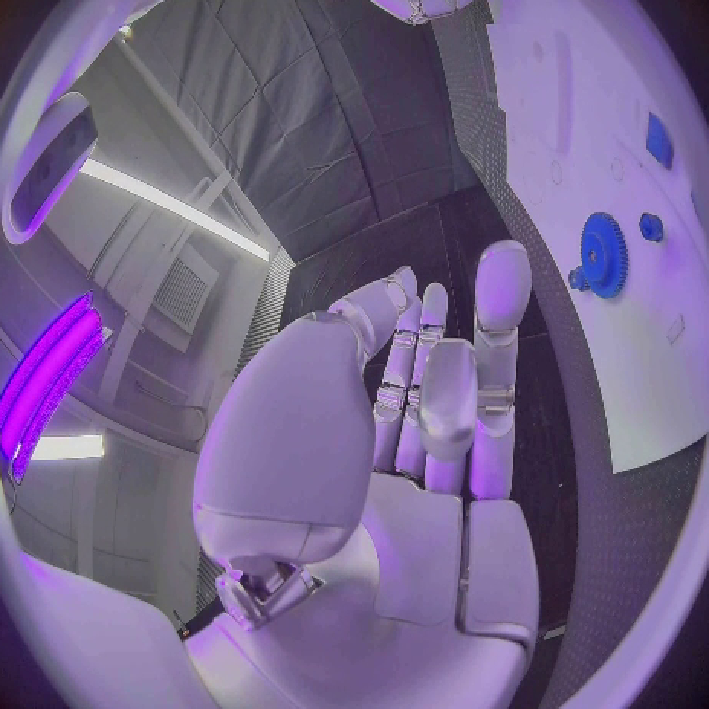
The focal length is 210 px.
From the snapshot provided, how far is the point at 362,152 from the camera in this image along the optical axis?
80.8 cm

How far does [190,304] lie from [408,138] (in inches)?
71.70

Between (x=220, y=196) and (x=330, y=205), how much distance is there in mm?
1614

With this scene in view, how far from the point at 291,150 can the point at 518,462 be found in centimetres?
142.2

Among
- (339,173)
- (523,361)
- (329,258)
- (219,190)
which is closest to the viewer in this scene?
(523,361)

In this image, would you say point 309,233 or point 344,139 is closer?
point 344,139

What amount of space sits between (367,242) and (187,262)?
1531mm

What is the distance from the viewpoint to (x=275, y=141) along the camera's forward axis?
2.573ft

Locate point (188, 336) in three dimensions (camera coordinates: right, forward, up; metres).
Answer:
(-1.386, 1.405, 0.114)

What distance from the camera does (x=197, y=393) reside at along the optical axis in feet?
4.279

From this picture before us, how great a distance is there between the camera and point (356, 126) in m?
0.715

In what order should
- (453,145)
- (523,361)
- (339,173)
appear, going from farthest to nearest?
(339,173)
(453,145)
(523,361)

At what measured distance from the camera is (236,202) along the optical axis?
1907mm

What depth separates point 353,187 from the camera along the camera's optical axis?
0.958 meters

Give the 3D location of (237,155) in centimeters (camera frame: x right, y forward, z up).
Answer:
(-63.8, 82.4, 87.1)

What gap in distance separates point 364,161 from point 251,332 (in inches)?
45.57

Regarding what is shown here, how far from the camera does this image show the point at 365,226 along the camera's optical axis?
3.741 feet

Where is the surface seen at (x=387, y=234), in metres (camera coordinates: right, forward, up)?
(0.175, 1.023, 0.511)

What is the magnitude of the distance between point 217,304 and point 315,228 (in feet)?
3.568

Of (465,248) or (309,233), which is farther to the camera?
(309,233)

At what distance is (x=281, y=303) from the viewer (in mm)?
1321

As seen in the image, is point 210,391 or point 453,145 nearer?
point 453,145

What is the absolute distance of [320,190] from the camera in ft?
3.254
